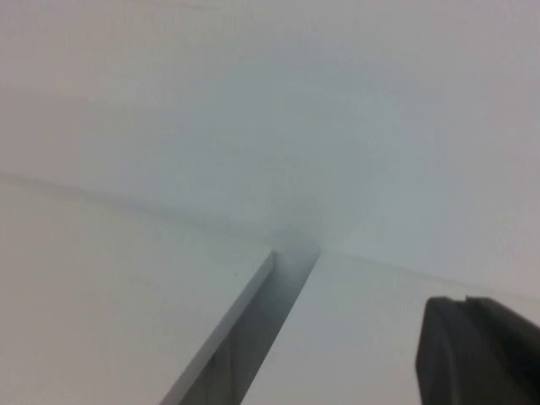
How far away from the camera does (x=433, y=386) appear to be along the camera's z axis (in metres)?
0.11

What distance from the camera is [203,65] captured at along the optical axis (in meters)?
0.61

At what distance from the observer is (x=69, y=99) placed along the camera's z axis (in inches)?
27.31

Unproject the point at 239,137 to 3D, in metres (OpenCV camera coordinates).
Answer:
(-0.038, -0.081, 0.642)

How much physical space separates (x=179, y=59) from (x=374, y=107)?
0.772 ft

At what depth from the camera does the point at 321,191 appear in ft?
2.11

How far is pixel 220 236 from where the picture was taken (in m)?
0.68

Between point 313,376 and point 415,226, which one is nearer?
point 313,376

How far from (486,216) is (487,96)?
13.9 cm

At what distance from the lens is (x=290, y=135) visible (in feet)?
2.04

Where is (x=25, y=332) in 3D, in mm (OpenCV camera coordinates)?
(-247, 132, 528)

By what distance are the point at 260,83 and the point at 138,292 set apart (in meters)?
0.28

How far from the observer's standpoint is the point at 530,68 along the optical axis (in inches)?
19.77

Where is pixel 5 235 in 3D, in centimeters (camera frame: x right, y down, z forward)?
(-35.4, 4.4, 70.0)

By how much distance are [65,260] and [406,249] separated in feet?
1.38

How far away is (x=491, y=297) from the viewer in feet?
1.90

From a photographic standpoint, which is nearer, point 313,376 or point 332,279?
point 313,376

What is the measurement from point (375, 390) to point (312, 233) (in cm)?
25.0

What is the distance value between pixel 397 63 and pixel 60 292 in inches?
17.51

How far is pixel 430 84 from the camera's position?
1.782 feet
